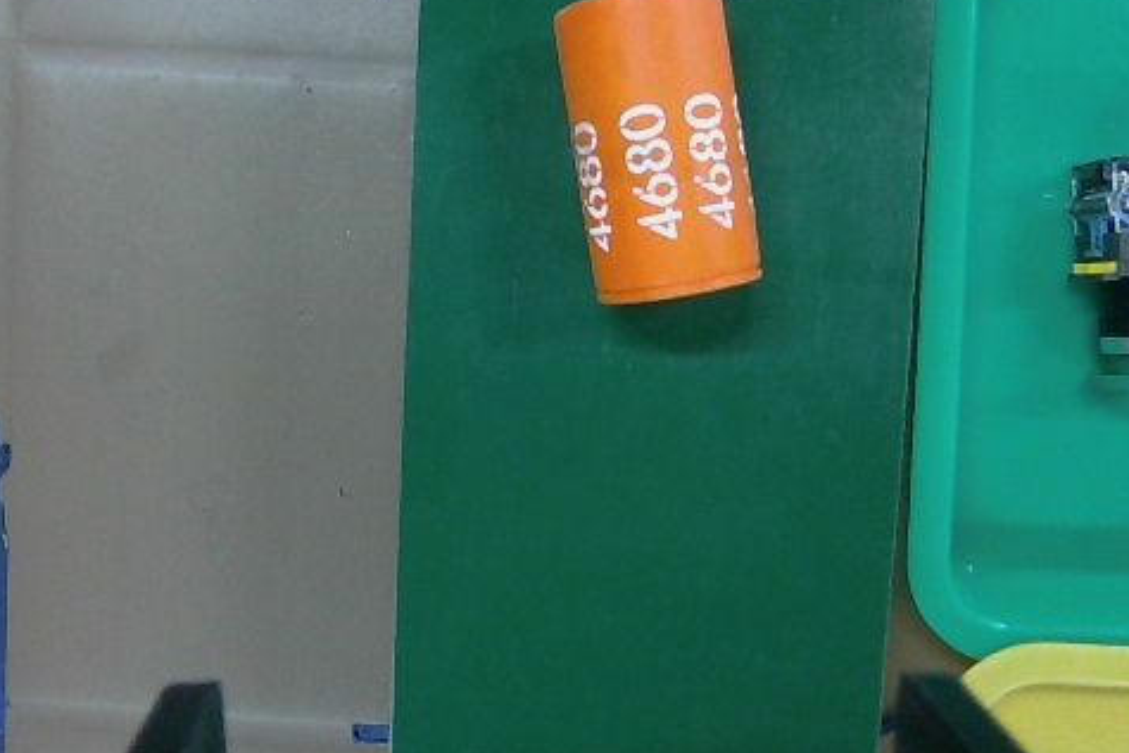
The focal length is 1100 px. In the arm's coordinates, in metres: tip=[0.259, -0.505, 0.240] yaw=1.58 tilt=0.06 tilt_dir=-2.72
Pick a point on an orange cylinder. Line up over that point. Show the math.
Orange cylinder: pixel (661, 162)
Where the gripper would land: (530, 481)
Offset right in the image ~ 0.036 m
Offset up in the image ~ 0.092 m
Image right, in the arm's axes = (cos(yaw), sin(yaw)) = (cos(1.58), sin(1.58)) = (-0.009, 1.000)
Image up, in the arm's axes = (-sin(yaw), cos(yaw)) = (-1.000, -0.009)
Move = offset right * image right + offset up * image up = 0.036 * (-0.009, 1.000) + 0.092 * (-1.000, -0.009) = (-0.092, 0.035) m
Target = tip + move = (0.259, -0.505) + (-0.092, 0.035) = (0.167, -0.470) m
Length of the move = sqrt((-0.092)**2 + 0.035**2) = 0.098 m
Already lined up (within 0.02 m)? 0.098 >= 0.02, so no
